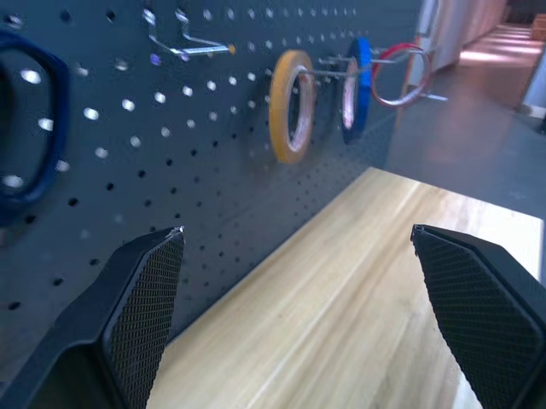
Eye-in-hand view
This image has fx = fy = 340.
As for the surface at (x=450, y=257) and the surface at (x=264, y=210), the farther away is the surface at (x=264, y=210).
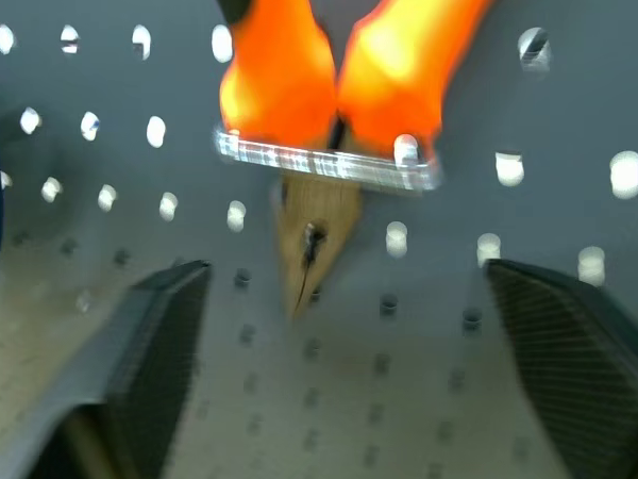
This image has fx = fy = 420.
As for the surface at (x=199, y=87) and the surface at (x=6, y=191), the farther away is the surface at (x=6, y=191).
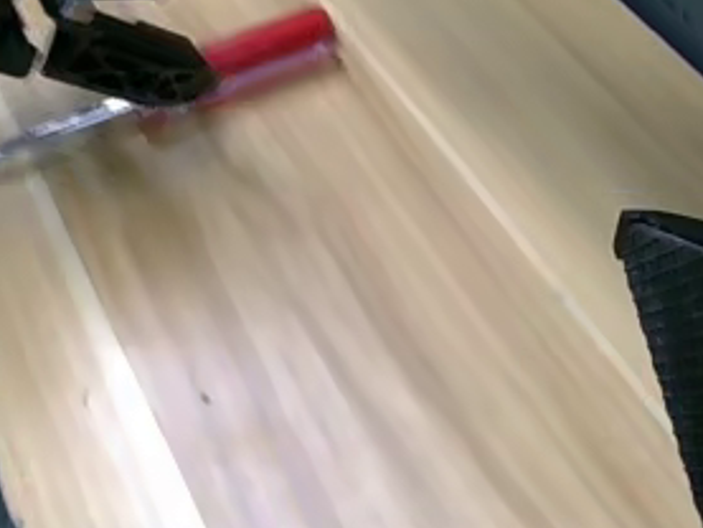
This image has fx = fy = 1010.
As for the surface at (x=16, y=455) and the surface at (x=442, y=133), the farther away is the surface at (x=442, y=133).
